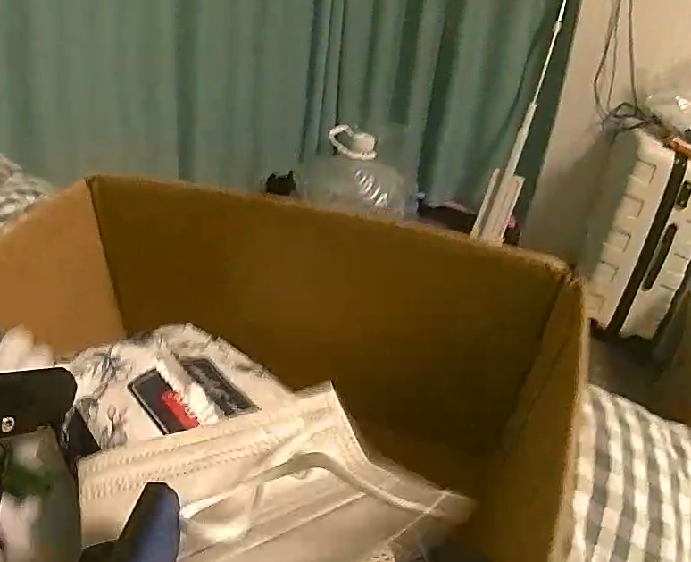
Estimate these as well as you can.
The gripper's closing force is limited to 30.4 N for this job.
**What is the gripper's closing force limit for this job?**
The closing force limit is 30.4 N.

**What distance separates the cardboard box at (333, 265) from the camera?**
Roughly 8.5 in from the viewpoint.

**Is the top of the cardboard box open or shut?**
It is open.

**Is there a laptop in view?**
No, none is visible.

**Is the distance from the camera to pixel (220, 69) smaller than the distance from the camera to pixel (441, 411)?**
No.

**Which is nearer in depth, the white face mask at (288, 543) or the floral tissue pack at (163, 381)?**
The white face mask, it seems.

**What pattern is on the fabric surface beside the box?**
A checked pattern.

